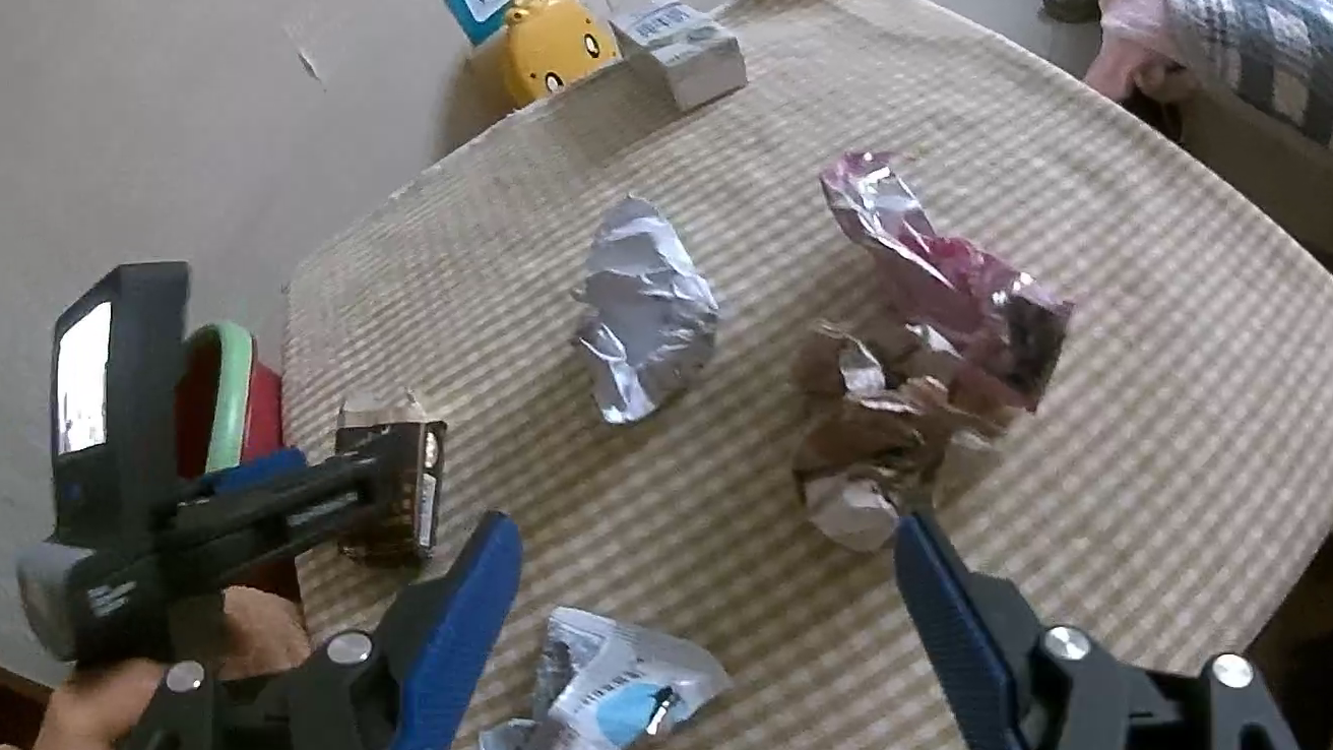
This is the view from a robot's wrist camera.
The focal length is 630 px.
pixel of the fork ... can't see any fork
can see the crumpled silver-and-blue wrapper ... true
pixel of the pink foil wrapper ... [938, 269]
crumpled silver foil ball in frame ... true
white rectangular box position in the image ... [684, 46]
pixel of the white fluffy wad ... not in the image
